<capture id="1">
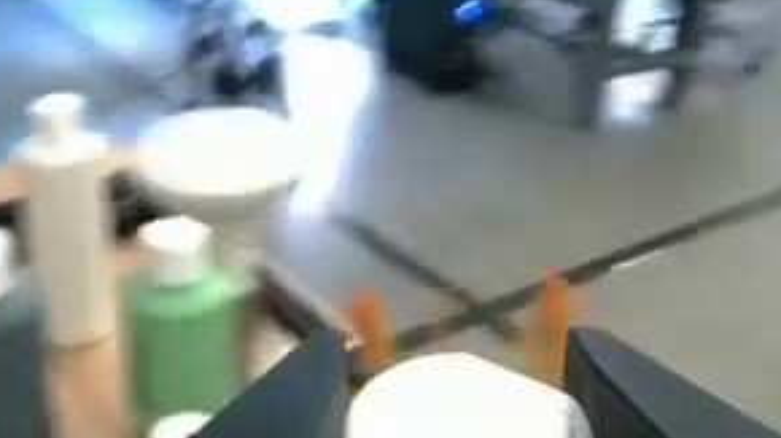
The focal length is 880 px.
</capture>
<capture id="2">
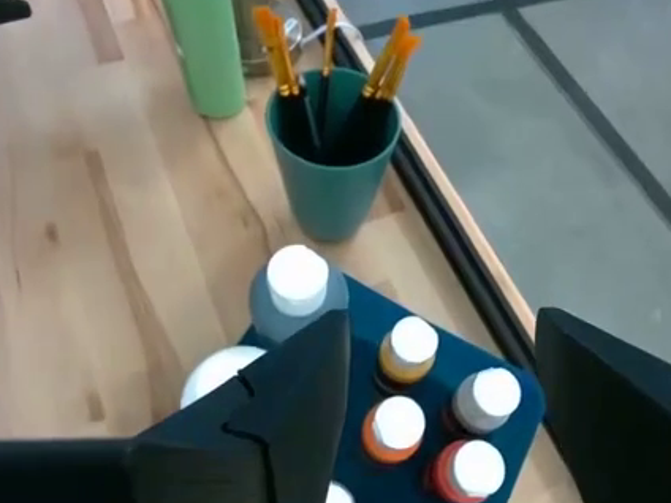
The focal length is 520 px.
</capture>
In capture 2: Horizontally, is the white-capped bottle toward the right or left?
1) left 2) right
2
